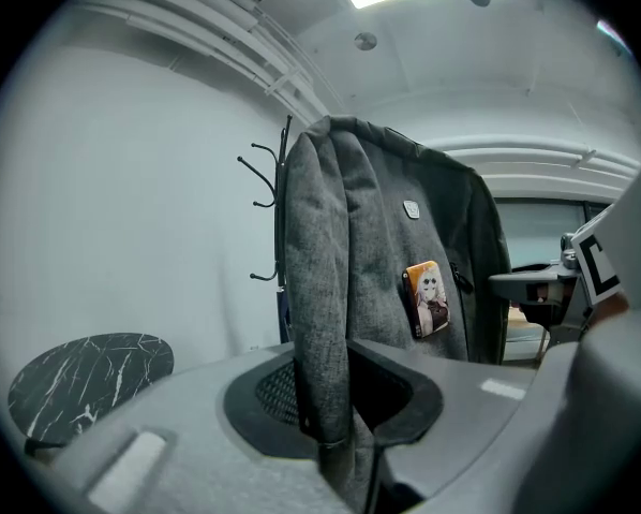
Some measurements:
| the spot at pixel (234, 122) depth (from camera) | 1120mm. |
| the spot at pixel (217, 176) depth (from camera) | 1074mm. |
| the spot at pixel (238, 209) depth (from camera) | 1248mm. |
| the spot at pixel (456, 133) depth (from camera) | 1127mm. |
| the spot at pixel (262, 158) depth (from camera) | 1411mm. |
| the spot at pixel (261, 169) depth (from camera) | 1413mm. |
